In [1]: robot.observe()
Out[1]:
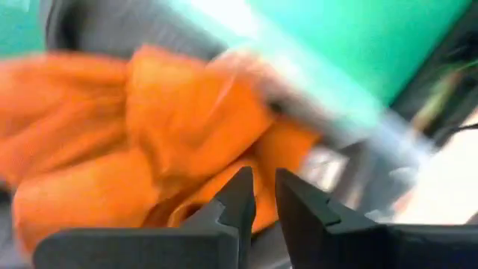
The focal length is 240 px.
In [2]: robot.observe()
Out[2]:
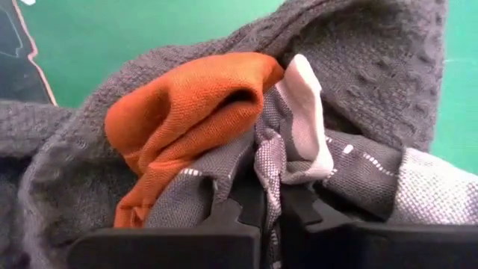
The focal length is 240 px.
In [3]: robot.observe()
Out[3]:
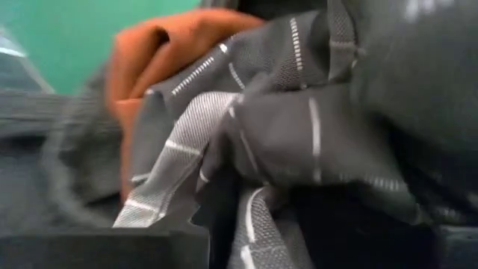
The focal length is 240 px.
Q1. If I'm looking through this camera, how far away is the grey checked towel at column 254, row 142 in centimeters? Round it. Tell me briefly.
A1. Looks like 8 cm.

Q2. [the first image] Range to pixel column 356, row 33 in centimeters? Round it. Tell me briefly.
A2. 25 cm from the camera.

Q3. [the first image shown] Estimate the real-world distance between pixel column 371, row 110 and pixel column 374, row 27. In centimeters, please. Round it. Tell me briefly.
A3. Best guess: 9 cm.

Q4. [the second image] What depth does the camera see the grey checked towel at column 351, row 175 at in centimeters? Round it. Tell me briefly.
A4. About 8 cm from the camera.

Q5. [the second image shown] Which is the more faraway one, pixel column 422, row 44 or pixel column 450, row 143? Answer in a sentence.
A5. Pixel column 450, row 143 is further.

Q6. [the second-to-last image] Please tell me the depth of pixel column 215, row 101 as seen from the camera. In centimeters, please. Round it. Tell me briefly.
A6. 8 cm, roughly.

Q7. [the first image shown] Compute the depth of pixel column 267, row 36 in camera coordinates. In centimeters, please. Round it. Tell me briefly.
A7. Around 25 cm.

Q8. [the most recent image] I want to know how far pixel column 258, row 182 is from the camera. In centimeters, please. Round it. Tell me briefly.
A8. Somewhere near 8 cm.

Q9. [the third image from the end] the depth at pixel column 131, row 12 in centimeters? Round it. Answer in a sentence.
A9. I'd estimate 22 cm.

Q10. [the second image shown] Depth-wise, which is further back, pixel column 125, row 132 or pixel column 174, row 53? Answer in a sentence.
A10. I'd go with pixel column 174, row 53.

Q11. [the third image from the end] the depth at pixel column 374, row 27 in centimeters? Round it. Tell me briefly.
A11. Roughly 25 cm from the viewpoint.

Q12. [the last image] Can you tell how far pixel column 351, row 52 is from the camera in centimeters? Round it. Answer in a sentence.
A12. I'd estimate 8 cm.

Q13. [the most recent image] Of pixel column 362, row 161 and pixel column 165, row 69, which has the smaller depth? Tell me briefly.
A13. Pixel column 362, row 161.

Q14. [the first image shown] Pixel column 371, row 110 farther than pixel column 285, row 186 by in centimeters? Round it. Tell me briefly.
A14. About 19 cm further away.

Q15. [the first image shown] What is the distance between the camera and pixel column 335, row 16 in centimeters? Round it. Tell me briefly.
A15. About 24 cm from the camera.

